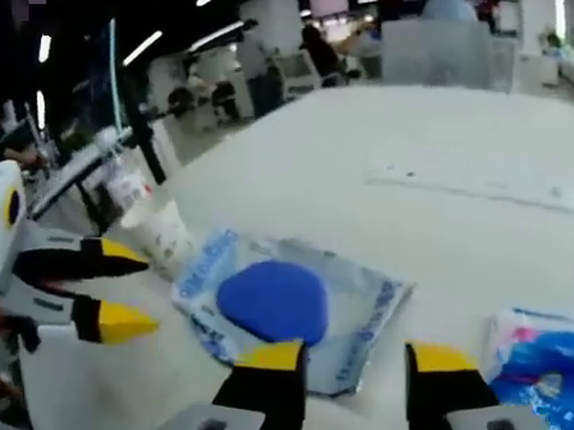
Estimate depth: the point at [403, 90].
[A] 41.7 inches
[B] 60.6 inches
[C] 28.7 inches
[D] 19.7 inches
C
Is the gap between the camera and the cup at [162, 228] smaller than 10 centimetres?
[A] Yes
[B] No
B
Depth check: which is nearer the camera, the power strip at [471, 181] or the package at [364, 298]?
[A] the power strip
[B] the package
B
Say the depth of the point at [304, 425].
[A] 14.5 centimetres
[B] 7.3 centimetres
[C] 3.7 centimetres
A
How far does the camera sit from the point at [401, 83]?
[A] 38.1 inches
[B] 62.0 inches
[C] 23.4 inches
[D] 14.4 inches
A
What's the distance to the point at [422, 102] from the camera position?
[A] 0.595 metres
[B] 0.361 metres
A
